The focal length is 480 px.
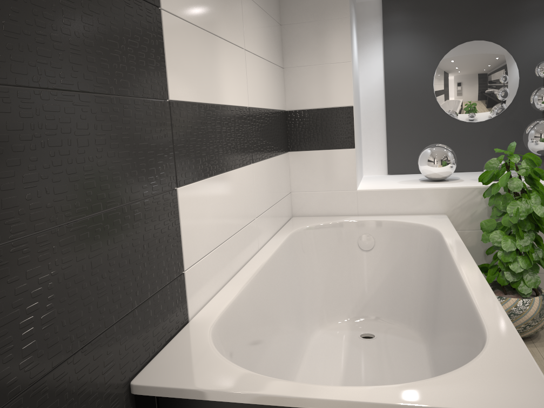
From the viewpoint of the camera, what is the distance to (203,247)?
1760 millimetres

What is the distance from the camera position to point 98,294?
1.13 m

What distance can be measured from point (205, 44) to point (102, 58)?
72cm

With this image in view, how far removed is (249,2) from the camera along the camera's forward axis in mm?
2412

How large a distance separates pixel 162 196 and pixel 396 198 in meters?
2.05

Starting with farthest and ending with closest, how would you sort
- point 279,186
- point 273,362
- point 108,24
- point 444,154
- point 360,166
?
point 360,166 → point 444,154 → point 279,186 → point 273,362 → point 108,24

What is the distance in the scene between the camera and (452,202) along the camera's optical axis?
307 cm

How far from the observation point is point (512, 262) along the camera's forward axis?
105 inches

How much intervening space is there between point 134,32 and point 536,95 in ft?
9.69

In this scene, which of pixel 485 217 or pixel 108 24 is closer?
pixel 108 24

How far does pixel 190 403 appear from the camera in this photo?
4.01 feet

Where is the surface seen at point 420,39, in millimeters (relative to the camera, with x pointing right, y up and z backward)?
(1162, 1288, -3700)

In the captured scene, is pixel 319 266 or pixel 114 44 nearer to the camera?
pixel 114 44

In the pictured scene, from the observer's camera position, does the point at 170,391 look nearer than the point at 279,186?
Yes

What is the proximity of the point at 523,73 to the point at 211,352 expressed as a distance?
3.33 metres

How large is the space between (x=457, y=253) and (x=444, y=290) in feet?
0.70

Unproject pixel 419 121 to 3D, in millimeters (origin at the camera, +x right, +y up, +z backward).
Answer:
(1180, 657, -3807)

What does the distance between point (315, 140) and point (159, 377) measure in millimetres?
2213

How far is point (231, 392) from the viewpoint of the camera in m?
1.17

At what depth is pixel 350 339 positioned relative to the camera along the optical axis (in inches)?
112

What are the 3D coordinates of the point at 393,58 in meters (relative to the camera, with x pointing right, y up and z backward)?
(0.96, 1.16, -3.77)

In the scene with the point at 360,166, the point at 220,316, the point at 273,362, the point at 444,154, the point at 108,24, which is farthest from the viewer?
the point at 360,166

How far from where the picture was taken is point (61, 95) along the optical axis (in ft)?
3.31
